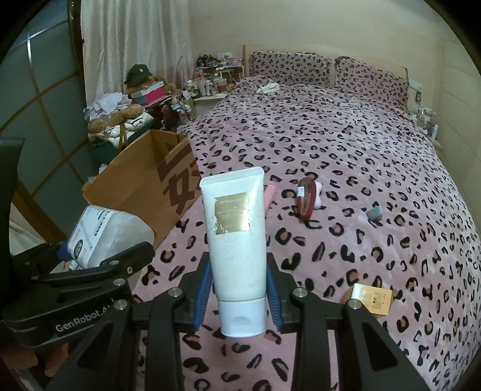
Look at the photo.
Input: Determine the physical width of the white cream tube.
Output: 3.3 cm.
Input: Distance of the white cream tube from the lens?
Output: 11.4 cm.
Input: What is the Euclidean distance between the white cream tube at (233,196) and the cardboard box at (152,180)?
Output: 24.6 cm.
